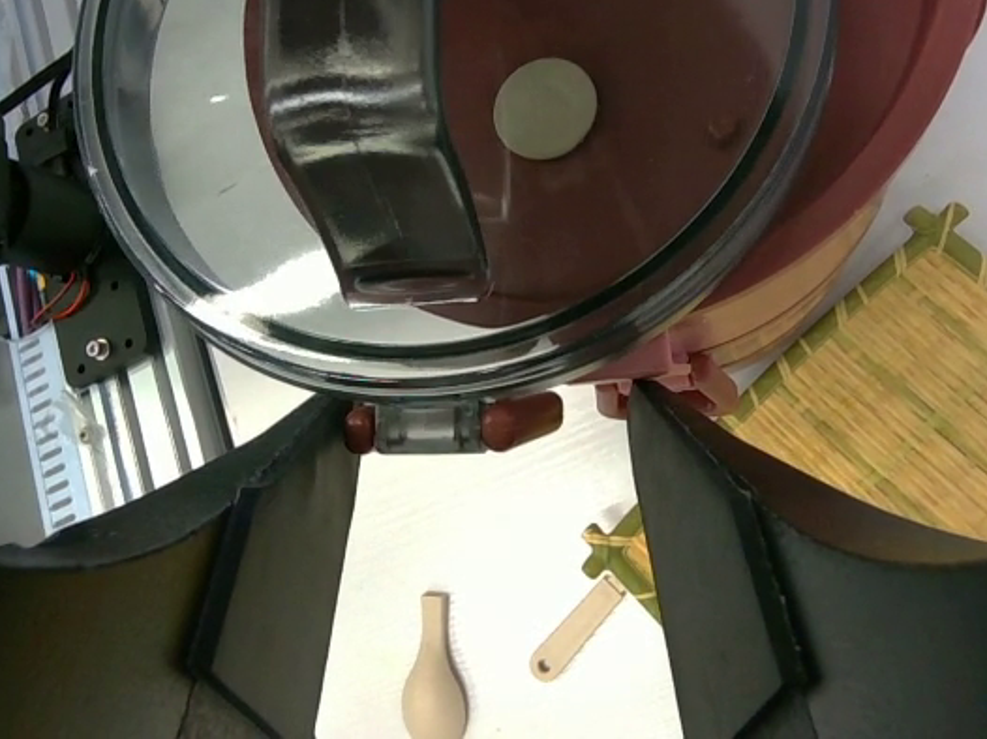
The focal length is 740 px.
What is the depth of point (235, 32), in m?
0.153
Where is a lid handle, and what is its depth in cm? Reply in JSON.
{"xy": [368, 158], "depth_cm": 8.8}
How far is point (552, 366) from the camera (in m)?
0.124
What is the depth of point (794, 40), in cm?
12.7
